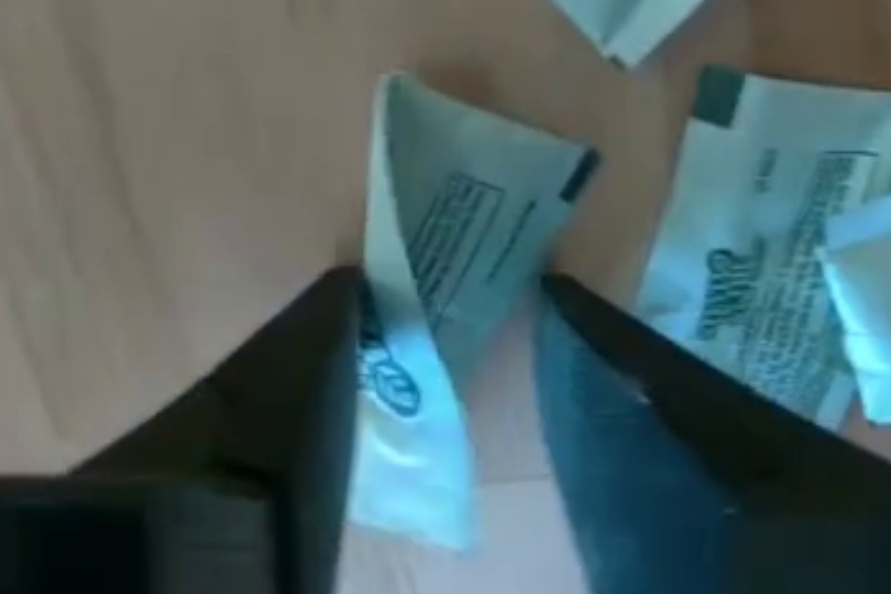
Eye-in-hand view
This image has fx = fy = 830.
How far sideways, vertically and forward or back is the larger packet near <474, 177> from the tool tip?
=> Go 0.0 inches right, 0.8 inches up and 0.0 inches back.
